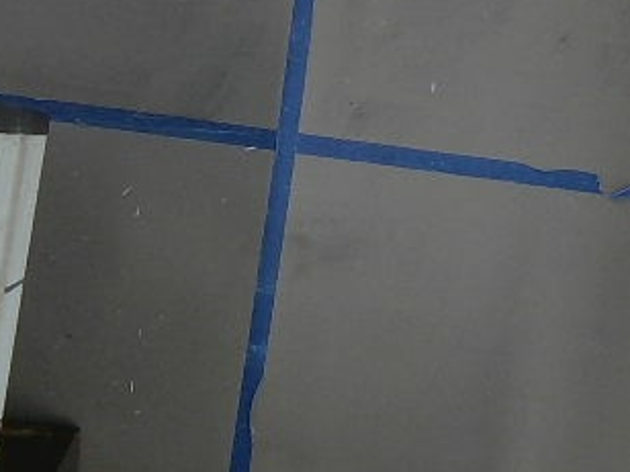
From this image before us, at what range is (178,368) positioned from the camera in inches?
18.62

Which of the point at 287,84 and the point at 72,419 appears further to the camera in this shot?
the point at 72,419

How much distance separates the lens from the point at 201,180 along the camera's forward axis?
45.4 centimetres

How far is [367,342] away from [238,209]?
3.60 inches

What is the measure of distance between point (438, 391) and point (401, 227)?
3.35 inches

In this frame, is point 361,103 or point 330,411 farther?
point 330,411

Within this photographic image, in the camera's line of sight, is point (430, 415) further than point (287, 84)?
Yes

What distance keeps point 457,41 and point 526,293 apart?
0.13 meters

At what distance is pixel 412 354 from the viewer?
47.4 cm

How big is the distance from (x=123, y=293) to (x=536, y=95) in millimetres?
221

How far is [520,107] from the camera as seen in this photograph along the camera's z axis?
451mm

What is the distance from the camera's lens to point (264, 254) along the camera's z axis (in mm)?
463

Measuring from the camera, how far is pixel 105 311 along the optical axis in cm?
46.6

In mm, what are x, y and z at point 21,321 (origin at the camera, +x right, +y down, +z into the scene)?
(-142, 41, 466)

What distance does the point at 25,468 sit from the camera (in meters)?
0.43

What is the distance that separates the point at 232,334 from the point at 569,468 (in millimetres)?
184

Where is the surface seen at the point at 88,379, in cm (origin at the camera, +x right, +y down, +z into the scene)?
(-11.1, 7.0, 47.3)

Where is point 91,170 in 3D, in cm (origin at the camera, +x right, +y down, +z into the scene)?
(-10.7, -3.1, 45.2)

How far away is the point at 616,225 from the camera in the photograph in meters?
0.46

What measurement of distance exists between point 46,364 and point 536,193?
25.4 centimetres

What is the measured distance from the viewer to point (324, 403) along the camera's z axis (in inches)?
18.83
